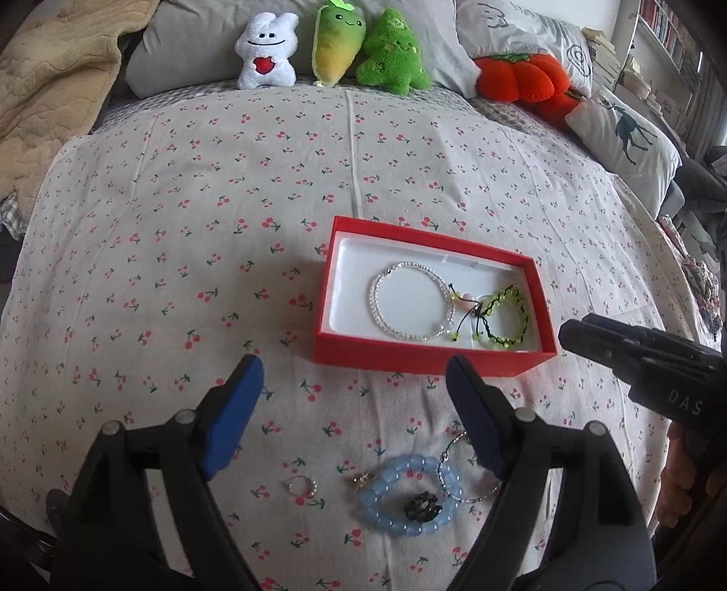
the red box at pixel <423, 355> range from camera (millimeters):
169
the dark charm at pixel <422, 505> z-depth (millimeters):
148
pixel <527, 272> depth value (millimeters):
221
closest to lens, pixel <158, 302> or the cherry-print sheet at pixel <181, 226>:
pixel <158, 302>
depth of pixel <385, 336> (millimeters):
181
